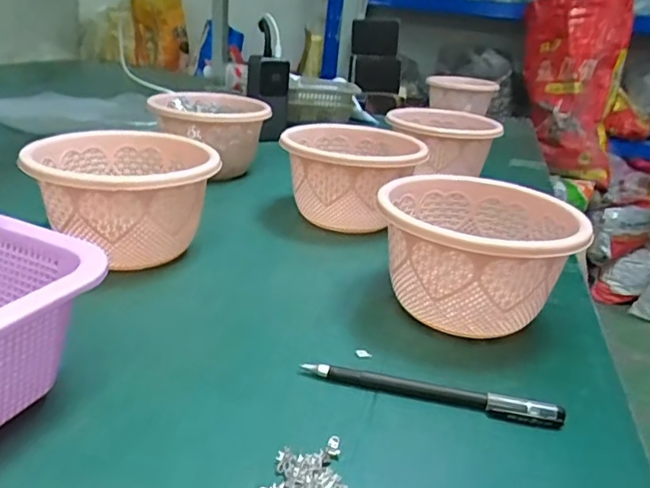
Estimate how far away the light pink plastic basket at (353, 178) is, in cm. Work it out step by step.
Opposite edges: (280, 146), (427, 146)
Real size across the line of sight ≈ 15.4 cm
Size in pixels = 427 - 280 = 147 px
Focal length ≈ 550 px
Depth = focal length · real size / size in pixels = 550 · 15.4 / 147 = 57.6 cm
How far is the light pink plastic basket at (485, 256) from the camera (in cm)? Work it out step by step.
Opposite edges: (387, 239), (593, 239)
Real size across the line of sight ≈ 15.4 cm
Size in pixels = 593 - 387 = 206 px
Depth = focal length · real size / size in pixels = 550 · 15.4 / 206 = 41.1 cm
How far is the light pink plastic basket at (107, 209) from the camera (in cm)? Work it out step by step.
Opposite edges: (17, 163), (222, 163)
Real size across the line of sight ≈ 17.1 cm
Size in pixels = 222 - 17 = 205 px
Depth = focal length · real size / size in pixels = 550 · 17.1 / 205 = 45.9 cm
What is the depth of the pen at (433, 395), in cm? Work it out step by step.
Opposite edges: (303, 371), (566, 418)
Real size across the line of sight ≈ 15.9 cm
Size in pixels = √((566 - 303)² + (418 - 371)²) = 267 px
Depth = focal length · real size / size in pixels = 550 · 15.9 / 267 = 32.8 cm
